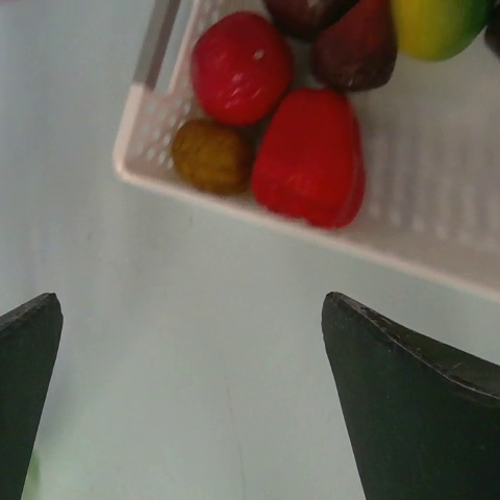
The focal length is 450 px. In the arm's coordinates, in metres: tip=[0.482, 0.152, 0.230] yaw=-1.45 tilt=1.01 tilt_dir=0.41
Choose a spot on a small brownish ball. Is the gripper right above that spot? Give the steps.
Small brownish ball: at (214, 157)
Going straight down, the gripper lands at: (307, 290)
Gap right in the picture ≈ -0.057 m
Gap up in the picture ≈ 0.097 m
Picture right, in the arm's axes = (cos(yaw), sin(yaw)) = (cos(-1.45), sin(-1.45)) = (0.121, -0.993)
Picture up, in the arm's axes = (-sin(yaw), cos(yaw)) = (0.993, 0.121)
Move = gap right × picture right + gap up × picture up = -0.057 × (0.121, -0.993) + 0.097 × (0.993, 0.121) = (0.089, 0.068) m
Target = tip + move = (0.482, 0.152) + (0.089, 0.068) = (0.571, 0.220) m
Distance to move = √(0.089² + 0.068²) = 0.112 m
Lined up (within 0.02 m)? 0.112 ≥ 0.02, so no
